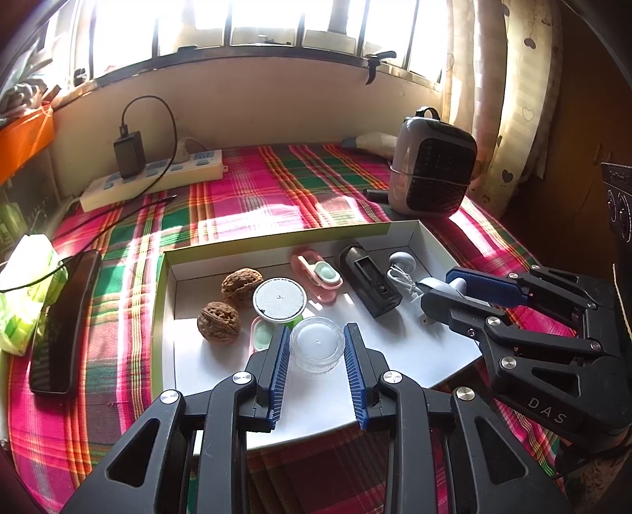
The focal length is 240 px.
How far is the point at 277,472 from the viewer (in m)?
0.104

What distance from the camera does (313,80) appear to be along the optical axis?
1.264 feet

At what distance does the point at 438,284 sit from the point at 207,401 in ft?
0.440

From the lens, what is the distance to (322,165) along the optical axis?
39.9cm

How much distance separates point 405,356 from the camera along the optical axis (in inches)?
6.52

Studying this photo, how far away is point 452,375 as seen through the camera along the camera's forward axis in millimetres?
135

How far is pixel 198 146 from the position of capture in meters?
0.379

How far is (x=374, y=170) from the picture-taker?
420mm

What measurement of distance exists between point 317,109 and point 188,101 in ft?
0.868

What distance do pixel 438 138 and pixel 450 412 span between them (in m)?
0.273

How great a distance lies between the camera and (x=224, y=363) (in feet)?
0.482

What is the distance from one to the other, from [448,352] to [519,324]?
0.406ft

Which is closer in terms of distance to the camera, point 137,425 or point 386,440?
point 137,425

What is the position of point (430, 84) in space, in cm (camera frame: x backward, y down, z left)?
(-46.2, -49.5, -30.8)

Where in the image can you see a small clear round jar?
(317, 344)

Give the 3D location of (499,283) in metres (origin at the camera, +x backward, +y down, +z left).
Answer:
(-0.121, 0.009, -0.115)

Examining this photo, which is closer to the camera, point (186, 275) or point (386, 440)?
point (386, 440)

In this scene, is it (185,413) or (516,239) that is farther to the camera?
(516,239)
